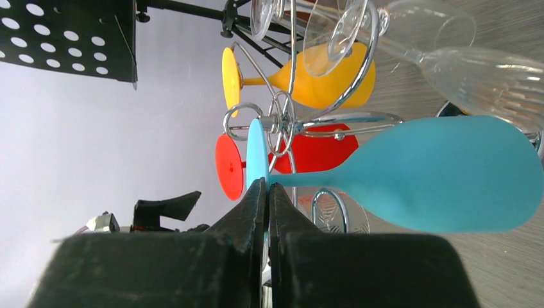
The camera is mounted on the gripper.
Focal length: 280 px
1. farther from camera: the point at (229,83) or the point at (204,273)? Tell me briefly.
Looks like the point at (229,83).
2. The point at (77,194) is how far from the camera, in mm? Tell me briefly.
I'd estimate 753 millimetres.
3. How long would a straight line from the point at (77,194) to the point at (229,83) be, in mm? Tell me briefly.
It comes to 679 millimetres.
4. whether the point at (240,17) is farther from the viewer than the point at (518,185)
Yes
